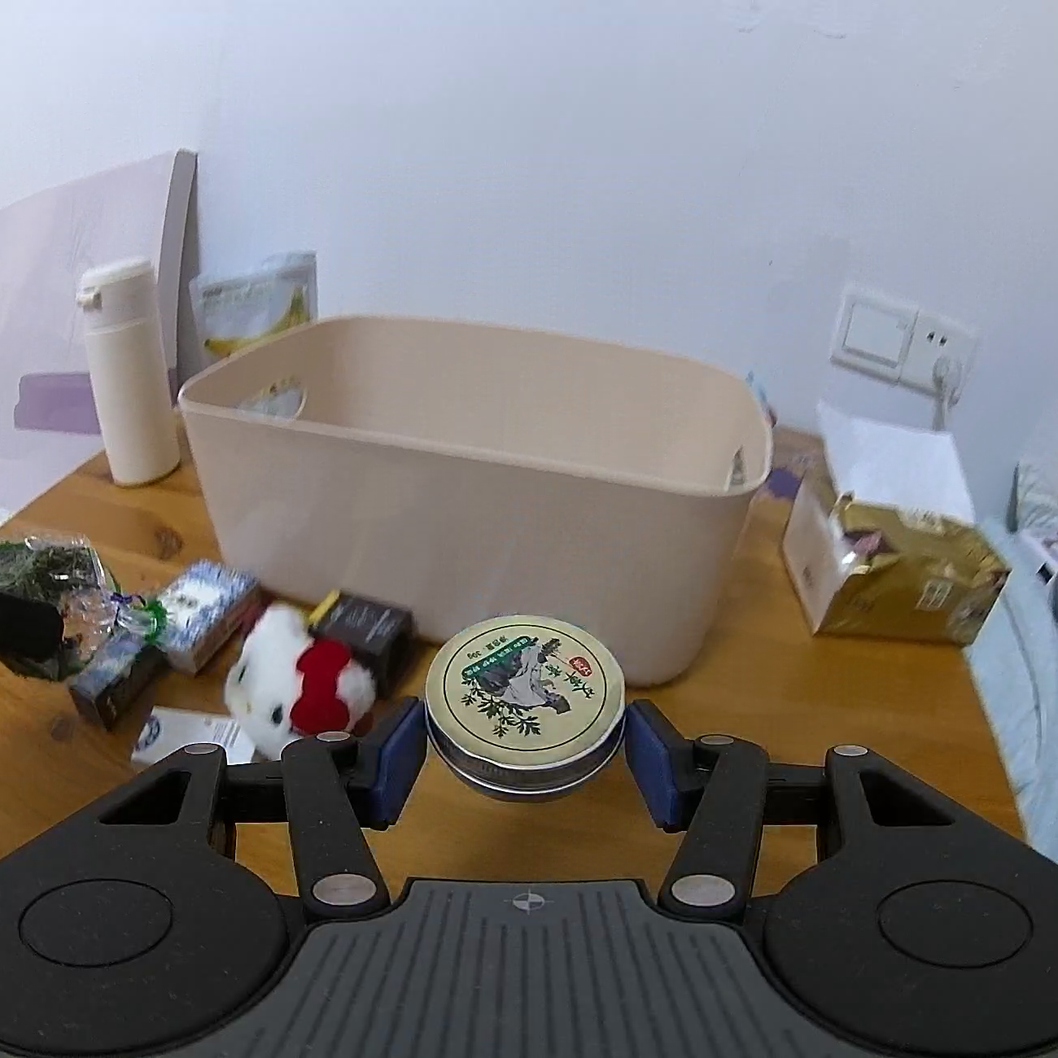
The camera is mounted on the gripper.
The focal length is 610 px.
- more distant: the round tin or the white bottle: the white bottle
- width across the round tin: 4.5 centimeters
- the beige plastic bin z-depth: 22.8 centimeters
- straight-line distance the round tin at column 522, row 696 to the beige plastic bin at column 462, row 475: 11.4 centimeters
